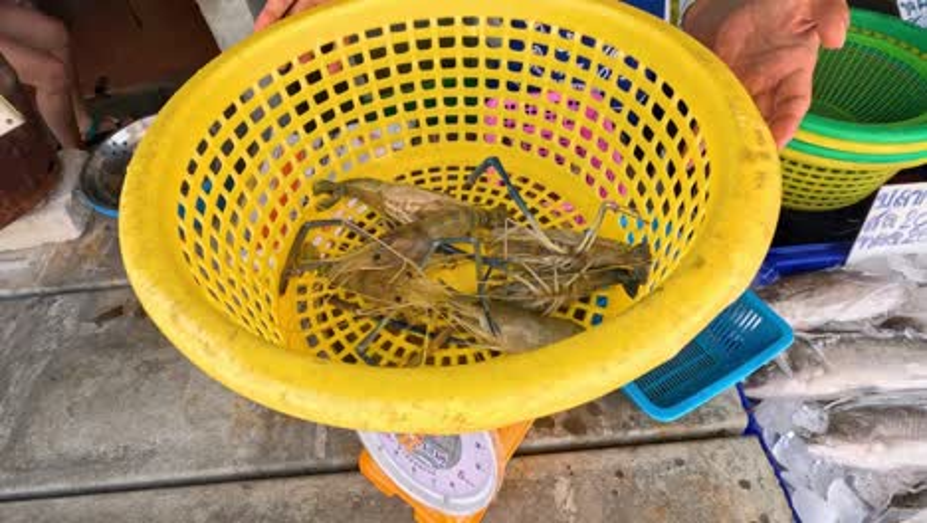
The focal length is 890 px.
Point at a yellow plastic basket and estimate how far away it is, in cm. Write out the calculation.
Position in the image: (830, 181)
Edges: (783, 183), (922, 161)
Size in the image = √((922 - 783)² + (183 - 161)²) = 141 px
Actual size ≈ 23.0 cm
Distance = focal length · actual size / size in the image = 890 · 23.0 / 141 = 145.2 cm
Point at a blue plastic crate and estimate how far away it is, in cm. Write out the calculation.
Position in the image: (714, 359)
Edges: (640, 409), (777, 315)
Size in the image = √((777 - 640)² + (409 - 315)²) = 166 px
Actual size ≈ 24.2 cm
Distance = focal length · actual size / size in the image = 890 · 24.2 / 166 = 129.7 cm
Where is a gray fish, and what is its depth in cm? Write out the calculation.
Position in the image: (834, 298)
Edges: (765, 300), (908, 296)
Size in the image = √((908 - 765)² + (300 - 296)²) = 143 px
Actual size ≈ 22.9 cm
Distance = focal length · actual size / size in the image = 890 · 22.9 / 143 = 142.5 cm
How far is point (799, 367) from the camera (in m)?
1.38
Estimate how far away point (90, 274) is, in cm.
158.1
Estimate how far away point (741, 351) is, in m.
1.30
